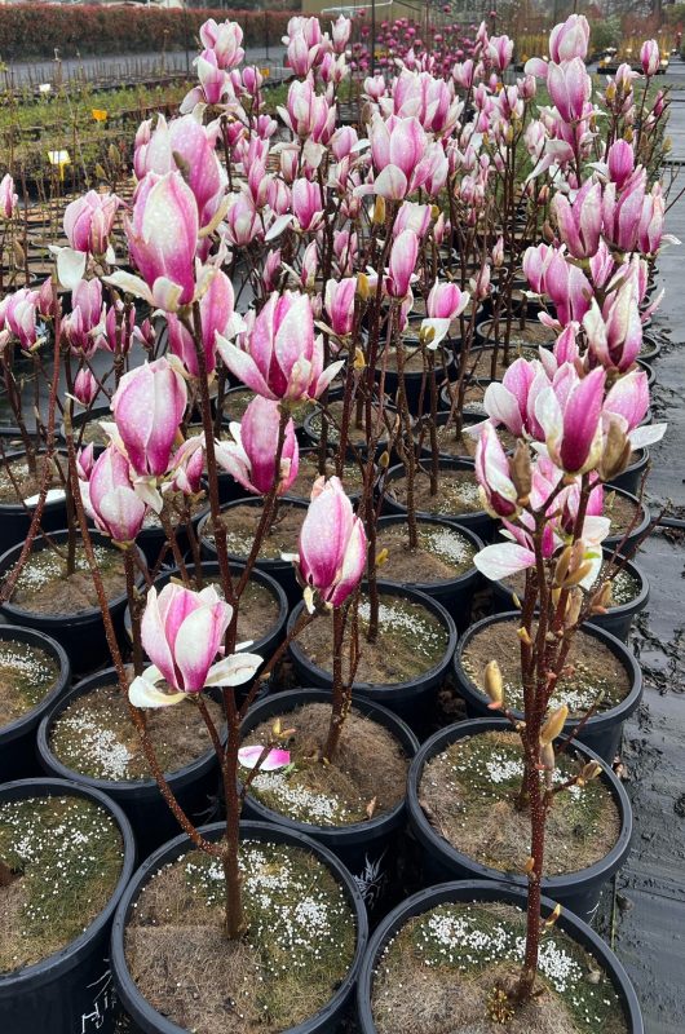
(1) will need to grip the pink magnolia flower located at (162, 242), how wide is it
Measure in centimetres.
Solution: Something like 7 cm.
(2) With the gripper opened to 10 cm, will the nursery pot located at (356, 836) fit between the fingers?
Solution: no
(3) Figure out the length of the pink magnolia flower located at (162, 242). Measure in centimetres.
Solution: Maybe 13 cm.
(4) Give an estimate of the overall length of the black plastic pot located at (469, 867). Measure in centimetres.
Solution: 31 cm, roughly.
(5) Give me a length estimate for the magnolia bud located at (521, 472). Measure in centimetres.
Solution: 6 cm.
